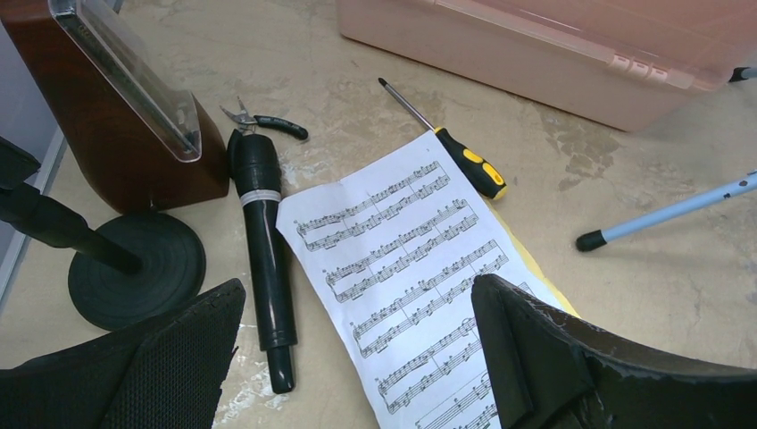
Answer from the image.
Would the test x < width / 2 evaluate to true for the brown wooden metronome @ (140, 131)?
Answer: yes
Which of the brown wooden metronome @ (140, 131) or the yellow-and-black screwdriver @ (485, 178) would a right-to-left scan of the image pass over second?
Answer: the brown wooden metronome
